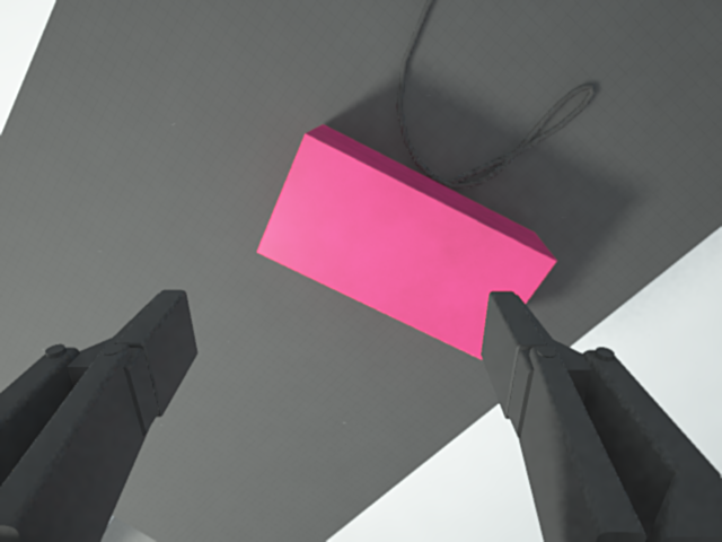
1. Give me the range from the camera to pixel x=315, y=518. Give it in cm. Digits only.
57.9
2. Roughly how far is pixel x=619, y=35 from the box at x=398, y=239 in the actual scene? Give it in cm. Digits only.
22.5
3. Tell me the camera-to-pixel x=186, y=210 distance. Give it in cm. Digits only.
43.0
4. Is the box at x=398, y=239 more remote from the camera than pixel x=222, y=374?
no
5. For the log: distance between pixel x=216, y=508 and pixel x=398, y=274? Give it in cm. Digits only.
44.4
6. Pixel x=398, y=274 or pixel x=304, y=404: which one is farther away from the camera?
pixel x=304, y=404
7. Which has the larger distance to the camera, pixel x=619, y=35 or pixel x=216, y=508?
pixel x=216, y=508
